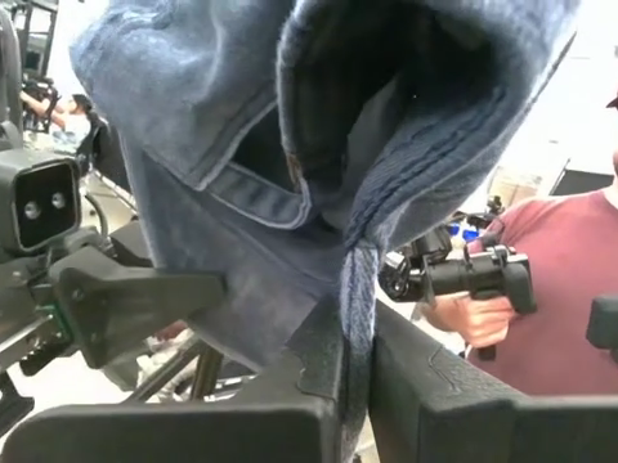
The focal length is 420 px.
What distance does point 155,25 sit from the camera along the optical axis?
124 mm

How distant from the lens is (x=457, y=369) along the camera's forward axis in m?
0.066

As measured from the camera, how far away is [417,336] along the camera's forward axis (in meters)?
0.079

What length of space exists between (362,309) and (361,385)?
15 millimetres

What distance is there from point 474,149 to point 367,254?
3.1 cm

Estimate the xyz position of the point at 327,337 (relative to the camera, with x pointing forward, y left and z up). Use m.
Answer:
(0.079, -0.004, -0.020)

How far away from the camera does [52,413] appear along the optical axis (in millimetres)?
35

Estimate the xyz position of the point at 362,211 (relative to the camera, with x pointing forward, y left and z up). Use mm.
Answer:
(92, -12, 4)

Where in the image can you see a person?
[559,296]

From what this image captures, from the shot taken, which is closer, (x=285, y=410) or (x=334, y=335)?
(x=285, y=410)

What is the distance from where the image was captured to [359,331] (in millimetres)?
86

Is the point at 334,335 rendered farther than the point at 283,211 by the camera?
No

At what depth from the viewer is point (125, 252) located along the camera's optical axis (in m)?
0.239

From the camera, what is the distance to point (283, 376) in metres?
0.065

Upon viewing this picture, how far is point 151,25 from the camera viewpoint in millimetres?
124

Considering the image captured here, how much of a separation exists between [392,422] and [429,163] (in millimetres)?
52

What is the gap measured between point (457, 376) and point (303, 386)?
0.078ft

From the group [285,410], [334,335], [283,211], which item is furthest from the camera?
[283,211]
